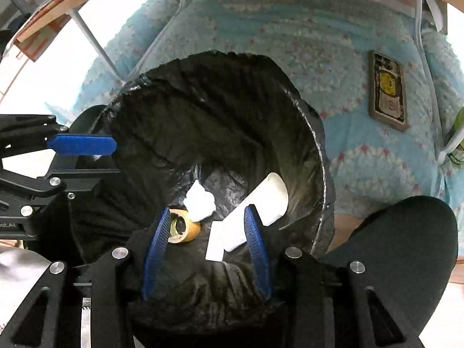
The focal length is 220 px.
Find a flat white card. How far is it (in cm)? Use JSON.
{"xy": [216, 244], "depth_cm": 27.2}
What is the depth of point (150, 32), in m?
0.522
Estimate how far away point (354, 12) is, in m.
0.326
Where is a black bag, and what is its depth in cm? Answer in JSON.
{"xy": [221, 98], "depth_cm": 19.8}
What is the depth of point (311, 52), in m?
0.325
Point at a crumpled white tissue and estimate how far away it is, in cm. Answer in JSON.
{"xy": [199, 200], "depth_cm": 29.4}
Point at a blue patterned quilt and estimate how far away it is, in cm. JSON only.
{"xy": [318, 34], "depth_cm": 33.2}
